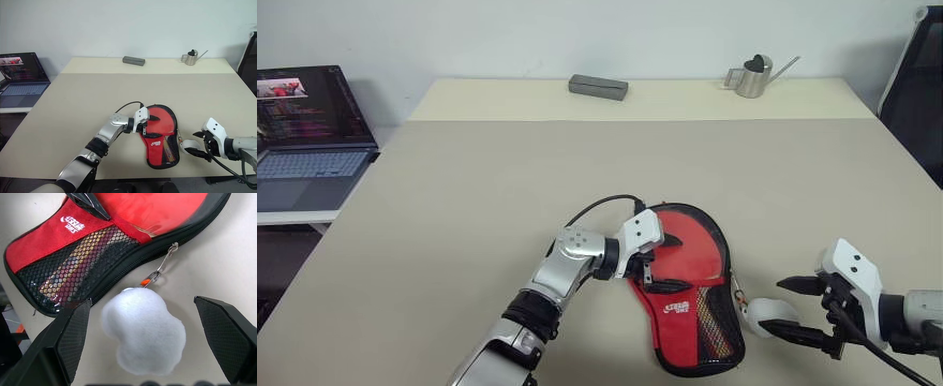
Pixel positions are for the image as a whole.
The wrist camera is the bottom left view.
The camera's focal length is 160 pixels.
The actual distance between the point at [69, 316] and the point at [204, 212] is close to 144 mm.
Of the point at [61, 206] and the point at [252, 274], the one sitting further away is the point at [61, 206].
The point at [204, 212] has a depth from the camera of 142 mm.
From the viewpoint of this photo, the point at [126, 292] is 107 mm away.
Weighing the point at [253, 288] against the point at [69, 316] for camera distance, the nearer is the point at [69, 316].
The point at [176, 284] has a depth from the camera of 144 mm.
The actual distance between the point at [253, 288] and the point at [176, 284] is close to 65 mm.
